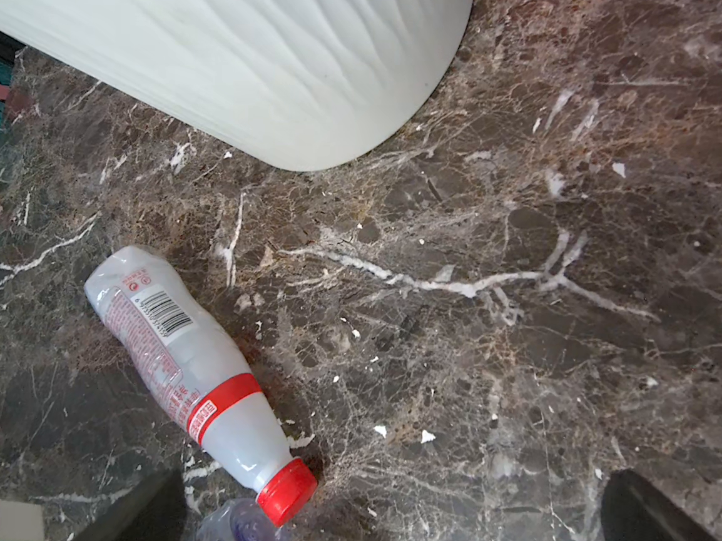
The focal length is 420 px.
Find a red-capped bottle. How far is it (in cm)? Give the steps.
Position in the image: (184, 366)
Edge pixels: (111, 254), (296, 513)
Span in the image = sqrt((296 - 111)^2 + (513 - 254)^2) = 318 px
Physical span: about 20.2 cm
Depth = focal length * physical span / span in the image = 420 * 20.2 / 318 = 26.7 cm
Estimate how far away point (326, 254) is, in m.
0.284
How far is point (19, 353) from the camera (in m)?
0.434
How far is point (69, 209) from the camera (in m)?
0.448
